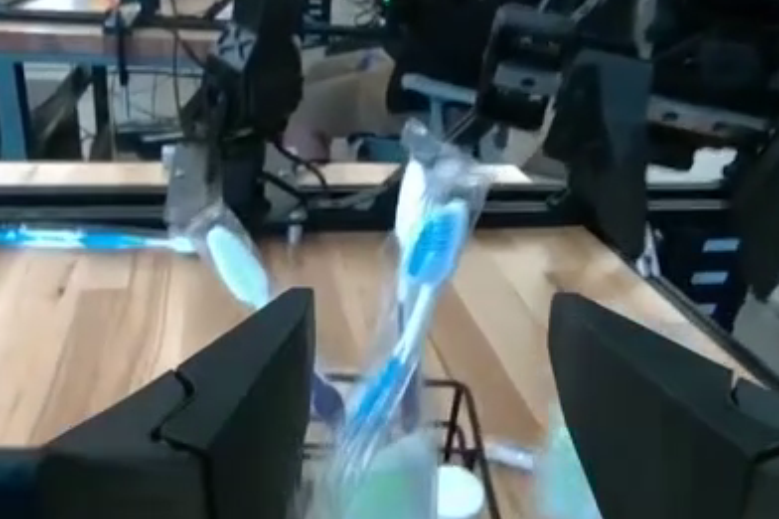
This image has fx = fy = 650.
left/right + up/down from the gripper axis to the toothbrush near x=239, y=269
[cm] 6.2 cm left, then 4.4 cm down.
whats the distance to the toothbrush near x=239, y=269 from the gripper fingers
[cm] 14.3 cm.
